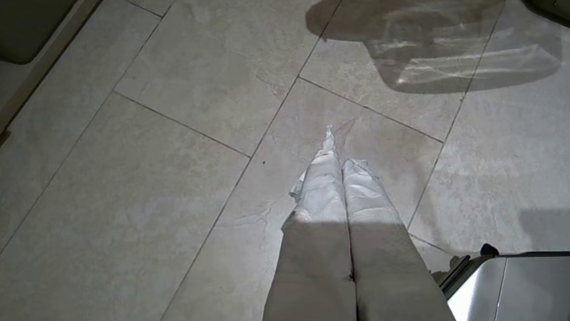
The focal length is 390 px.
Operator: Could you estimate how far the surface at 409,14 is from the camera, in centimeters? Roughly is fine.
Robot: About 90 cm.
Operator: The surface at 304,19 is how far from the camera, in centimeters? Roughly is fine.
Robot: I'd say 90 cm.
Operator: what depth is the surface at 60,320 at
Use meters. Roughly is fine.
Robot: Somewhere near 0.73 m.
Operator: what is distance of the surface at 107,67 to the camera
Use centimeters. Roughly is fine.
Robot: I'd estimate 88 cm.
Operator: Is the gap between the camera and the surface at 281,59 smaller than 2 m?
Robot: yep
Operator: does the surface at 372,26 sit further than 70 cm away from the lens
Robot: yep
